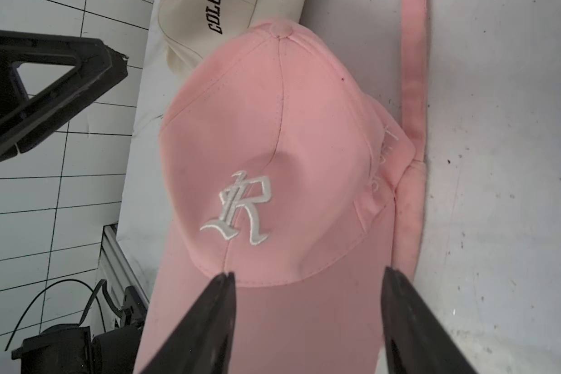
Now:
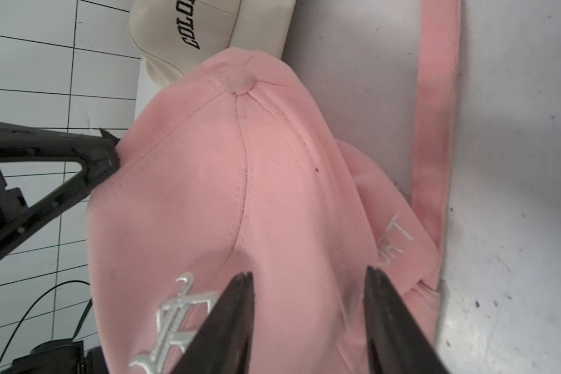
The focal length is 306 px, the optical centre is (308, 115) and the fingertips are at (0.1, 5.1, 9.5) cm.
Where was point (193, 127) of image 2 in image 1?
[242, 68]
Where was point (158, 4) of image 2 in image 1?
out of view
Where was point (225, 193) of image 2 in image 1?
[267, 115]
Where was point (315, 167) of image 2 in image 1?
[341, 78]
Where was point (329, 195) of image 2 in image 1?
[353, 93]
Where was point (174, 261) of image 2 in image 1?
[229, 163]
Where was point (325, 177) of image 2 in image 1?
[349, 83]
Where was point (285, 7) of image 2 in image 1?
out of view
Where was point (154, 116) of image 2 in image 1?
[213, 62]
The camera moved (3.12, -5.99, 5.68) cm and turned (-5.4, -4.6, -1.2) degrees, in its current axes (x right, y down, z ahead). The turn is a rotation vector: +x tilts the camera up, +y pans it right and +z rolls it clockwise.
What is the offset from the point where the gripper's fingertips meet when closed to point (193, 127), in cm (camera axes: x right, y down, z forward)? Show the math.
Same point in image 1: (242, 68)
Lens distortion: small
Without the rotation = (242, 68) rotated by (5.4, 4.6, 1.2) degrees = (268, 38)
Disparity in y = 38 - 127 = -89 px
Pixels from centre = 38 - 115 = -77 px
Depth = (focal length × move down - pixels from centre × move ahead) / disparity = (306 × (-5.99) - (-77) × 5.68) / (-89) = (-1832.94 - (-437.36)) / (-89) = -1395.58 / (-89) = 15.7 cm
Right of the camera = (x - centre x) × depth / focal length = (193 - 308) × 15.7 / 306 = -5.9 cm
Down from the camera = (y - centre y) × depth / focal length = (127 - 115) × 15.7 / 306 = 0.6 cm
Offset = (right, down, depth) - fingertips = (-5.9, 0.6, 15.7) - (0.1, 5.1, 9.5) = (-6.0, -4.5, 6.2) cm
Between the fingers? no
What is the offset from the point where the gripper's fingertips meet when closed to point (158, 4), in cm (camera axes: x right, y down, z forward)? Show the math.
Same point in image 1: out of view, so can't triangulate
Estimated depth ≈ 25.4 cm
Right of the camera ≈ -12.4 cm
Down from the camera ≈ -8.6 cm
Offset = (right, down, depth) - fingertips = (-12.4, -8.6, 25.4) - (0.1, 5.1, 9.5) = (-12.5, -13.7, 15.9) cm
Between the fingers? no
